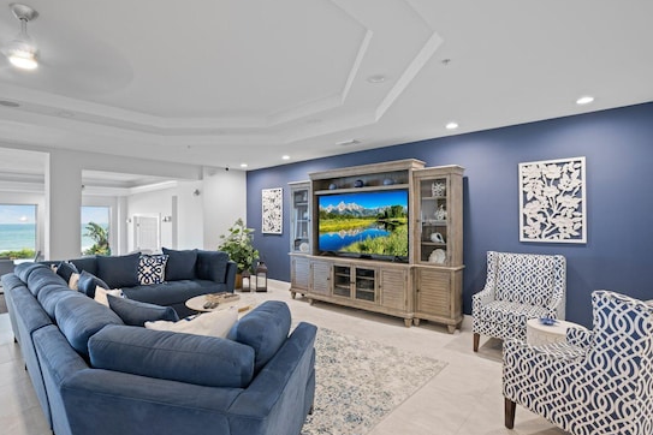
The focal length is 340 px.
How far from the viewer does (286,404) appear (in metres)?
1.50

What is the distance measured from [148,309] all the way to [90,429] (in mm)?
717

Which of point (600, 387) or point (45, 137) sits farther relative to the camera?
point (45, 137)

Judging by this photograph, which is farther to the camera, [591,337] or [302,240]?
[302,240]

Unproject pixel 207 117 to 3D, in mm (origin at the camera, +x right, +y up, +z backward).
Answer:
(-1622, 1357, -4498)

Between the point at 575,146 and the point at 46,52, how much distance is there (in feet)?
16.7

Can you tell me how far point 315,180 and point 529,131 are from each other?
3.05 meters

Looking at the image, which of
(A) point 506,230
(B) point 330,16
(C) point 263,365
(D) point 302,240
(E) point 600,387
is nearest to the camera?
(C) point 263,365

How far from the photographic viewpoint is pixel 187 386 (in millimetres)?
1281

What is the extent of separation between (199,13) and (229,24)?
218 mm

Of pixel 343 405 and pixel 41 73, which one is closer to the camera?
pixel 343 405

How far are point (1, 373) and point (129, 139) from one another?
119 inches

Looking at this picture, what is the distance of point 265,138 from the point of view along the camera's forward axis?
4963mm

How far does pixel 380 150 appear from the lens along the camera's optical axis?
17.8ft

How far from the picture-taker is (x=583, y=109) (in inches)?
144

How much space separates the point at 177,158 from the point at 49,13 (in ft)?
12.6

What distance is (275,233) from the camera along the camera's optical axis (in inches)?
274

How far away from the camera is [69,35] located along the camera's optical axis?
240 cm

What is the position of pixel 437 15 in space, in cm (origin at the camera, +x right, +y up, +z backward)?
(62, 115, -198)

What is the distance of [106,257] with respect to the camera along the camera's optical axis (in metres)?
4.44

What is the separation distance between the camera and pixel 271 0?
210 cm

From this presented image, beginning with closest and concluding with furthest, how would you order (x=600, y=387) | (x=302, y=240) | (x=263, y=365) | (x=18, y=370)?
1. (x=263, y=365)
2. (x=600, y=387)
3. (x=18, y=370)
4. (x=302, y=240)

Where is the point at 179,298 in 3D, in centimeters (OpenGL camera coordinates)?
(-203, -111, -453)
